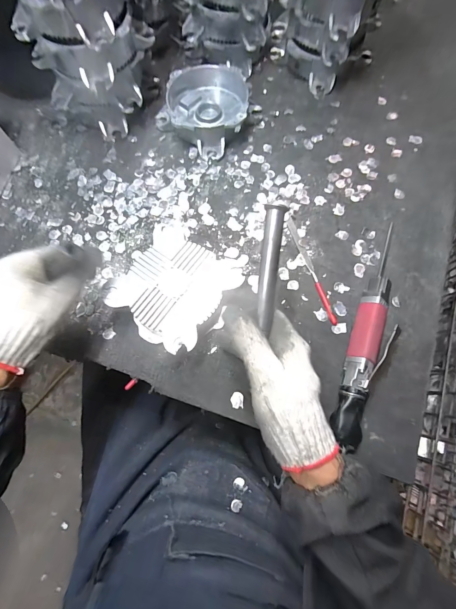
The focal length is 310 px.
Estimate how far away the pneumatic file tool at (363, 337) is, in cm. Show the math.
Opposite edges: (392, 223), (333, 433)
Real size parallel to the image plane ≈ 26.8 cm
Size in the image = √((392 - 333)² + (433 - 223)²) = 218 px
Depth = focal length · real size / size in the image = 310 · 26.8 / 218 = 38.1 cm
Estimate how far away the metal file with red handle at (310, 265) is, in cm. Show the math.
Opposite edges: (288, 218), (335, 325)
Real size parallel to the image plane ≈ 15.9 cm
Size in the image = √((335 - 288)² + (325 - 218)²) = 117 px
Depth = focal length · real size / size in the image = 310 · 15.9 / 117 = 42.1 cm
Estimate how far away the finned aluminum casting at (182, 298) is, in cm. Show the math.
Opposite edges: (208, 250), (142, 338)
Real size parallel to the image plane ≈ 14.2 cm
Size in the image = √((208 - 142)² + (338 - 250)²) = 110 px
Depth = focal length · real size / size in the image = 310 · 14.2 / 110 = 40.0 cm
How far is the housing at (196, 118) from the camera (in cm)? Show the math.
Opposite edges: (207, 64), (207, 160)
Real size parallel to the image plane ≈ 15.0 cm
Size in the image = 160 - 64 = 96 px
Depth = focal length · real size / size in the image = 310 · 15.0 / 96 = 48.4 cm
